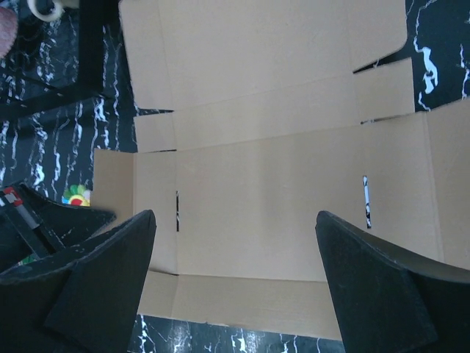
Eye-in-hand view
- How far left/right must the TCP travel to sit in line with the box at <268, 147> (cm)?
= 4.2 right
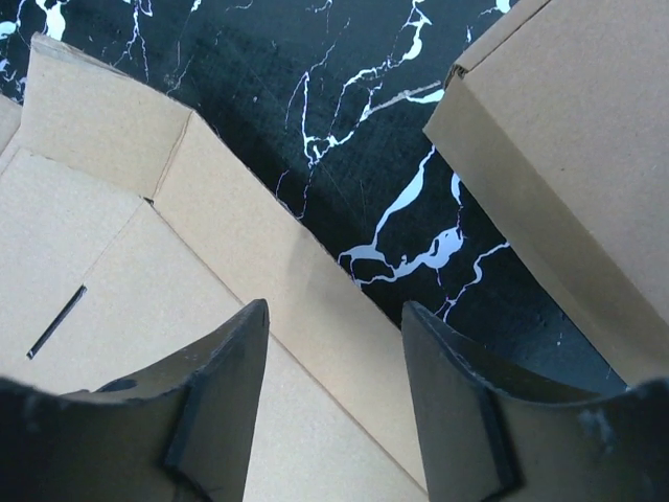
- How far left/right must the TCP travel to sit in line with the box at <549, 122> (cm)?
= 5.8 right
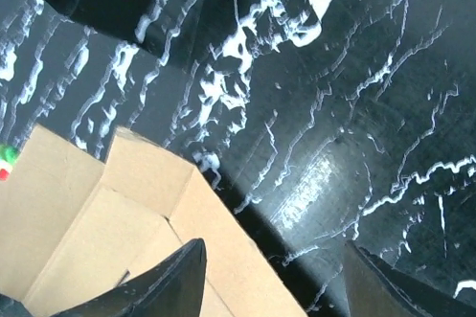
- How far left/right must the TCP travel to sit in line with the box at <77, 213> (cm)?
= 15.3 left
